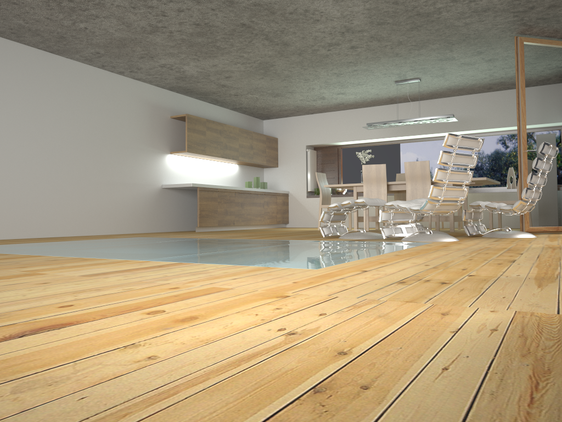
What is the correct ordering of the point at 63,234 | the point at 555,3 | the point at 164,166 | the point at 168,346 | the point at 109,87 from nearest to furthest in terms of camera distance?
the point at 168,346 → the point at 555,3 → the point at 63,234 → the point at 109,87 → the point at 164,166

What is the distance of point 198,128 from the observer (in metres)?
8.53

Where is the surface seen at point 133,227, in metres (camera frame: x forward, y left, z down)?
(7.66, 2.32, 0.49)

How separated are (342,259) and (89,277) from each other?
1350 millimetres

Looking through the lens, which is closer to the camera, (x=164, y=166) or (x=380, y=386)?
(x=380, y=386)

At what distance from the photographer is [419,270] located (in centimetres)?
216

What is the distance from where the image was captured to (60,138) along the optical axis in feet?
21.6

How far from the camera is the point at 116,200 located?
7379mm

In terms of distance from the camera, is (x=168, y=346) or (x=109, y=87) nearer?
(x=168, y=346)

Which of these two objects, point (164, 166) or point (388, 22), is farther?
point (164, 166)

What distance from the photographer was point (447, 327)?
3.50 ft

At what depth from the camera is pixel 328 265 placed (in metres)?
2.44

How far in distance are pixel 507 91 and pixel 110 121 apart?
22.2 ft

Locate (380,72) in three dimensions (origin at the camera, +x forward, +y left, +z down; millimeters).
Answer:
(7522, -1532, -1909)

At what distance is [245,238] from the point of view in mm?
5472

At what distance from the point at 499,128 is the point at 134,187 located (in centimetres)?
644

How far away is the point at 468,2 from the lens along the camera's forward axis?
16.6 feet

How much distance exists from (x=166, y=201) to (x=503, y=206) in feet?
17.6

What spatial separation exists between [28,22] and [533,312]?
594 centimetres

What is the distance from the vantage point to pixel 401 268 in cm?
224

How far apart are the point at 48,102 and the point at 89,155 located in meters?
0.91

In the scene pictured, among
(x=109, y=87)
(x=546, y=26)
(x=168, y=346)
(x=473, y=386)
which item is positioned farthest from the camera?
(x=109, y=87)

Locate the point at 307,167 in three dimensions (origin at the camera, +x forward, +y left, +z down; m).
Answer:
(10.64, -0.58, -0.62)
